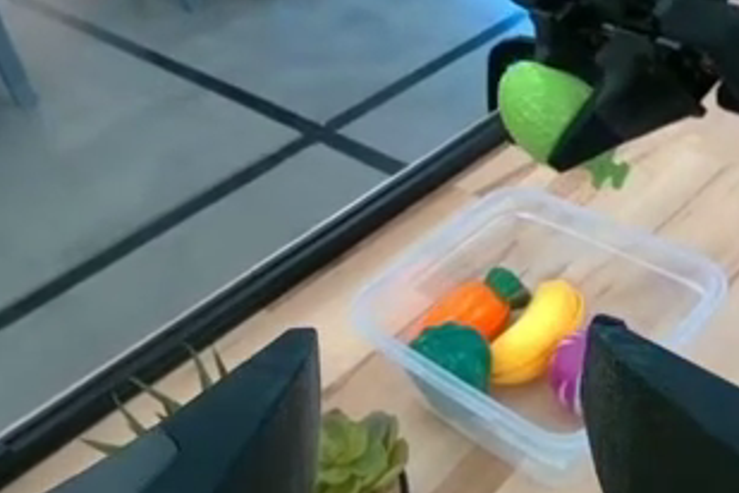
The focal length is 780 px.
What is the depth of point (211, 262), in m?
2.000
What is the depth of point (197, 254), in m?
2.036
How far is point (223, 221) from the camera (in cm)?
214.3
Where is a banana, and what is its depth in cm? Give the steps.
Position in the image: (548, 321)
Endpoints: (496, 384), (574, 287)
Apparent span = √((574 − 496)² + (384 − 287)²) = 124 px
Real span ≈ 8.2 cm
Distance from the camera = focal length × real span / apparent span = 780 × 8.2 / 124 = 51.6 cm
